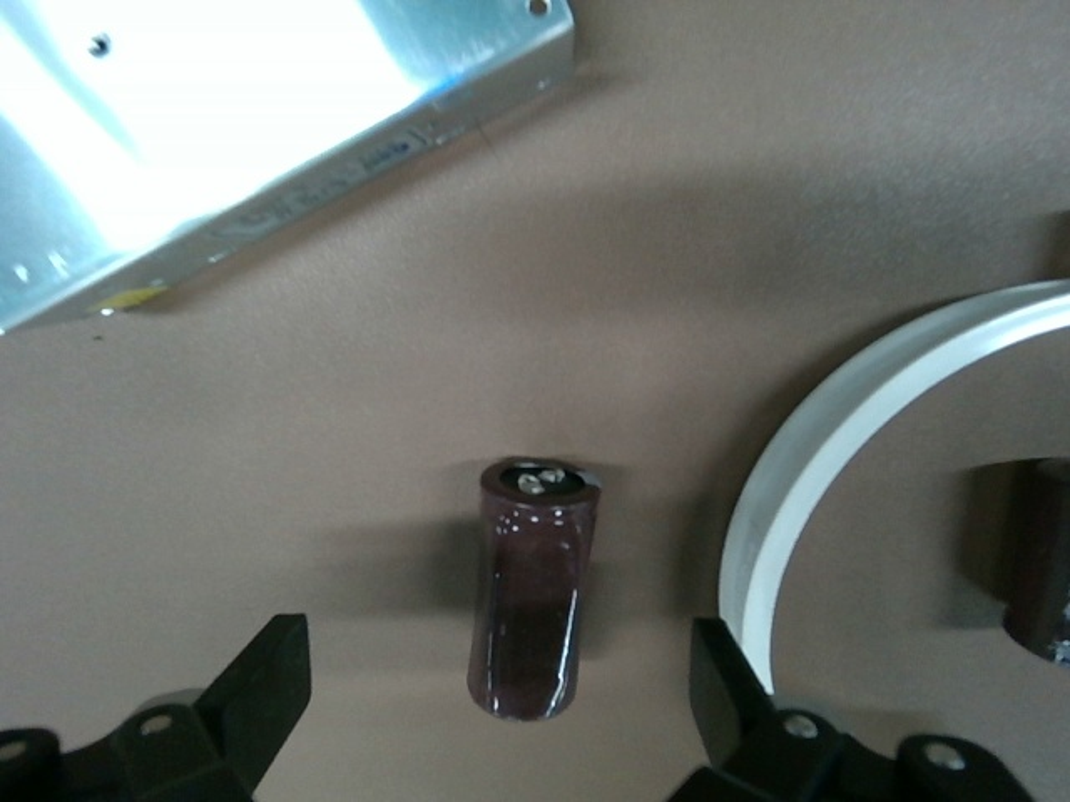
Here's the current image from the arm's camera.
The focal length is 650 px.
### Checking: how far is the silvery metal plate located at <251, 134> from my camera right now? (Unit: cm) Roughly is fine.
12

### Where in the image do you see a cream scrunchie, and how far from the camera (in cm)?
Not in view

